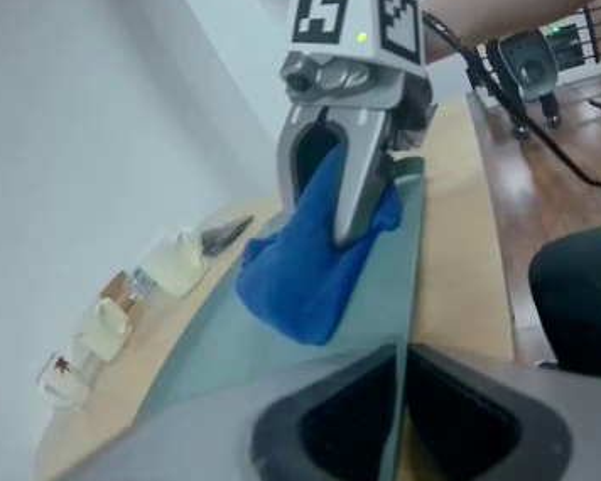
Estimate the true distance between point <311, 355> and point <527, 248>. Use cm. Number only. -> 109.9
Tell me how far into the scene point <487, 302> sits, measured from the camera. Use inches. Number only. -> 3.7
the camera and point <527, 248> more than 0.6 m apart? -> Yes
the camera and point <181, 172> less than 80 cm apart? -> No
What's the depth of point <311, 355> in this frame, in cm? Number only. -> 15.6
